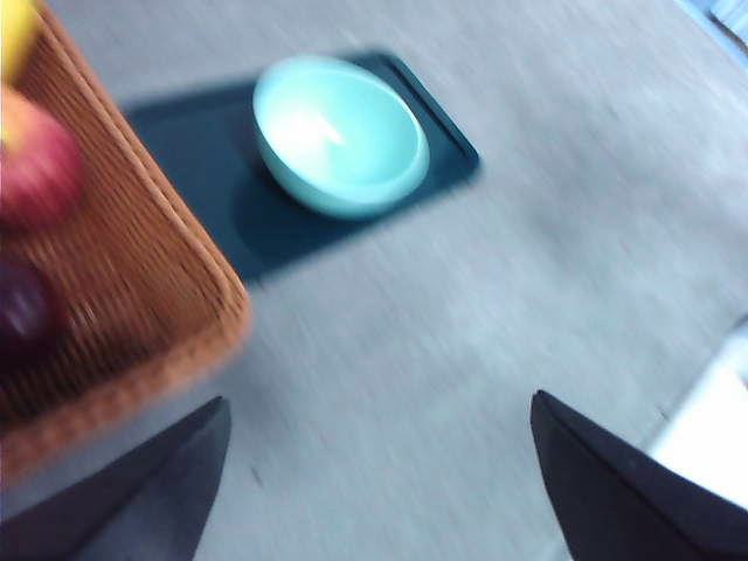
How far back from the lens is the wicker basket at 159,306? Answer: That's 30.7 centimeters.
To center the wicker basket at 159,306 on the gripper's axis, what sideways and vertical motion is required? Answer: It's 13.0 centimeters left and 5.0 centimeters down.
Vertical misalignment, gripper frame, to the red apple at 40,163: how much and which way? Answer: Nudge it 3.4 centimeters up.
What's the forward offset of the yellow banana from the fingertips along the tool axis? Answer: 22.4 centimeters in the pointing direction.
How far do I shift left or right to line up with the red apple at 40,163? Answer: 16.9 centimeters left, more or less.
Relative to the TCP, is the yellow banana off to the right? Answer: nope
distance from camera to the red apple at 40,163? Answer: Estimated at 26.2 centimeters.
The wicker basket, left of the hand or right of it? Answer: My answer: left.
